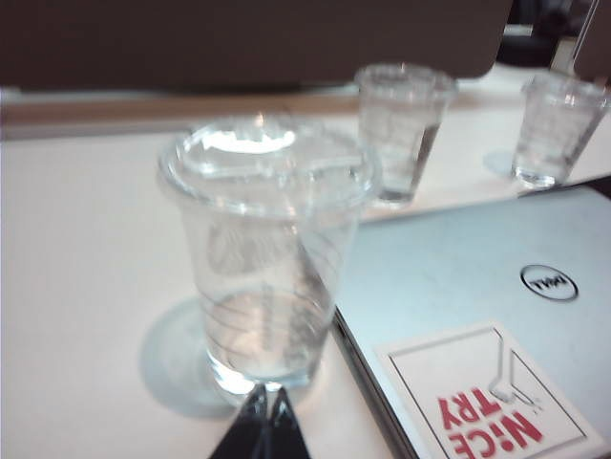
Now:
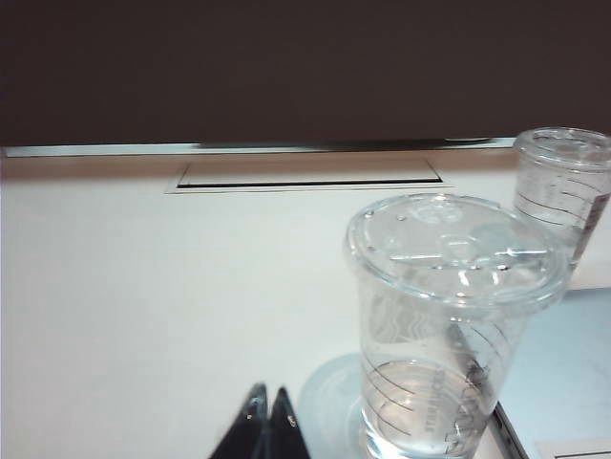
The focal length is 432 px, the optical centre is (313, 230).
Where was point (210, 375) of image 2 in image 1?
[35, 338]
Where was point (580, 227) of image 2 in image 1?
[415, 157]
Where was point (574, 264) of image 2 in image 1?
[412, 193]
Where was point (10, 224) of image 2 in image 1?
out of view
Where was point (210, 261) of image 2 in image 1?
[33, 216]
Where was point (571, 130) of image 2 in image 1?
[404, 66]
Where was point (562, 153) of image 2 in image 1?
[396, 87]
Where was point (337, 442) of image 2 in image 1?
[185, 383]
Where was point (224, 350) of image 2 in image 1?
[53, 310]
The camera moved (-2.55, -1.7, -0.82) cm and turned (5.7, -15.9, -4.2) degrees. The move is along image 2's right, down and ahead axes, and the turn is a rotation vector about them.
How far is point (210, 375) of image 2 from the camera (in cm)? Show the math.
Same point in image 1: (35, 338)
Lens distortion: small
Corrected for the turn = (35, 338) rotated by (-5.7, 15.9, 4.2) degrees = (170, 354)
Parallax in x = 170 - 210 = -40 px
Pixels from centre = 170 - 313 = -143 px
Depth = (focal length * move right - pixels from centre * move ahead) / parallax = (432 * (-2.55) - (-143) * (-0.82)) / (-40) = (-1101.6 - 117.26) / (-40) = -1218.86 / (-40) = 30.5 cm
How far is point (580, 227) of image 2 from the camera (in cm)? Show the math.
Same point in image 1: (415, 157)
Lens distortion: small
Corrected for the turn = (415, 157) rotated by (-5.7, 15.9, 4.2) degrees = (556, 208)
Parallax in x = 556 - 580 = -24 px
Pixels from centre = 556 - 313 = 243 px
Depth = (focal length * move right - pixels from centre * move ahead) / parallax = (432 * (-2.55) - 243 * (-0.82)) / (-24) = (-1101.6 - (-199.26)) / (-24) = -902.34 / (-24) = 37.6 cm
